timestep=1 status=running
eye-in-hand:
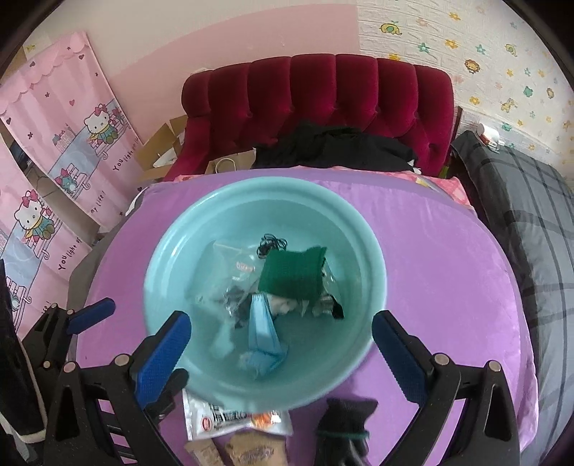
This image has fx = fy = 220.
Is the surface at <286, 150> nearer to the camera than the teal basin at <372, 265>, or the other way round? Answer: the teal basin at <372, 265>
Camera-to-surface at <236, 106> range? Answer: around 803 millimetres
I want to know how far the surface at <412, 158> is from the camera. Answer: around 759 millimetres
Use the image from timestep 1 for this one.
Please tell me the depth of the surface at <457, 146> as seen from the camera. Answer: around 788 millimetres
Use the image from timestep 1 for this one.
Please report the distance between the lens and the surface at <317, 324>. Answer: around 262 millimetres
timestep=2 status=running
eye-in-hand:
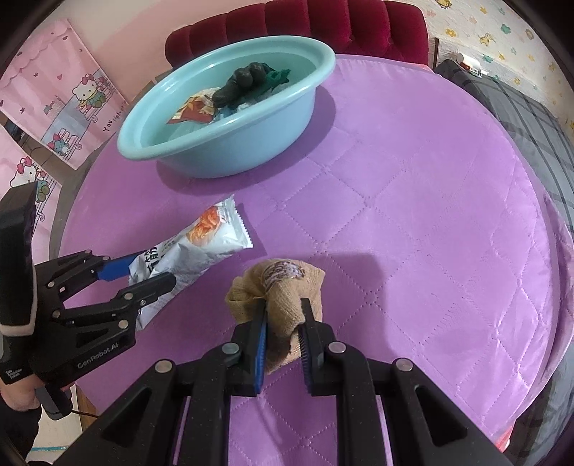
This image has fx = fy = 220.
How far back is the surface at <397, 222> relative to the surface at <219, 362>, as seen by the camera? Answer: around 106 millimetres
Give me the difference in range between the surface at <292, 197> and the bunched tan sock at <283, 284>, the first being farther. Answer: around 98 millimetres
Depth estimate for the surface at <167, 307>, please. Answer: around 197 millimetres
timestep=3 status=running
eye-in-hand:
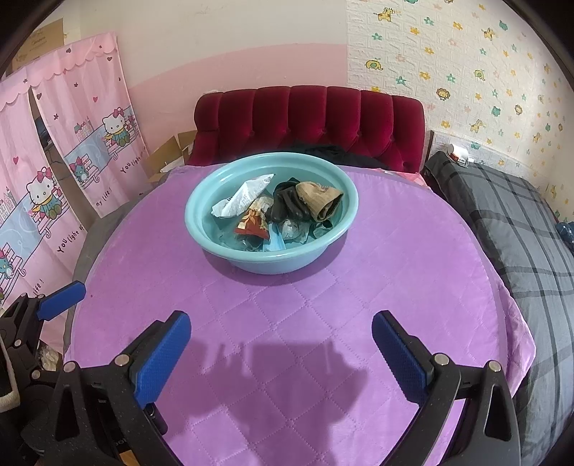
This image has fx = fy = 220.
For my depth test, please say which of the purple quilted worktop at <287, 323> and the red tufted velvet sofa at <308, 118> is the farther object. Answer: the red tufted velvet sofa
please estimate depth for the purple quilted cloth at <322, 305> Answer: around 302 millimetres
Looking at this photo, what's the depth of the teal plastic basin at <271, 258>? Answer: around 244 millimetres
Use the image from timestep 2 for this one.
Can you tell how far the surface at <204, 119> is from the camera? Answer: around 203 millimetres
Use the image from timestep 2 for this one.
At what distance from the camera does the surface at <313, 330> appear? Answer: around 86 millimetres
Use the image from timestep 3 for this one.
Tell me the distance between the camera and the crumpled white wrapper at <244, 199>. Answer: around 371 millimetres
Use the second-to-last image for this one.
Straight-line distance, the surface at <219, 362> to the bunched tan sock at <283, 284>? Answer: around 54 millimetres
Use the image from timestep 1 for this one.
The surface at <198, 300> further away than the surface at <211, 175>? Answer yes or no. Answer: no
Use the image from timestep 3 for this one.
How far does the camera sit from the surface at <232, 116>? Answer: around 977 millimetres
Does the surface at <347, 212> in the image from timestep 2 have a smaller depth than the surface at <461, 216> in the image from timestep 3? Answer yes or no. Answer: yes
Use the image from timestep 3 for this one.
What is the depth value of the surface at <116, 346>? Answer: around 264 millimetres
